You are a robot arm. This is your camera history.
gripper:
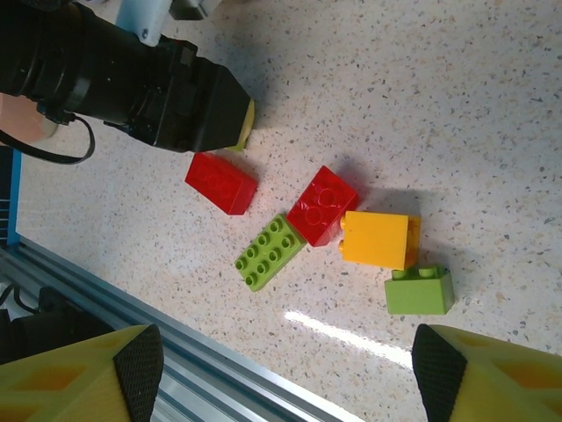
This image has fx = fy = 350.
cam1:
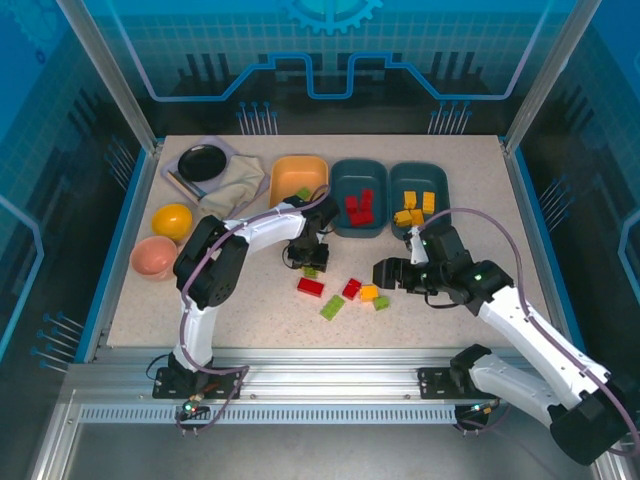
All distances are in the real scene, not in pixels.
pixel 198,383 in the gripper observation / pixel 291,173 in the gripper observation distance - 22.8 cm
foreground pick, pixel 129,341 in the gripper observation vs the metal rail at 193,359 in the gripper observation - Pixel 129,341 in the gripper observation
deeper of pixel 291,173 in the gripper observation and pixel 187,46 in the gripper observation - Pixel 291,173 in the gripper observation
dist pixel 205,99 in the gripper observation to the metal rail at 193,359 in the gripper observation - 26.7 cm
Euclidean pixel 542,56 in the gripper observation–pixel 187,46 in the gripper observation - 20.3 cm
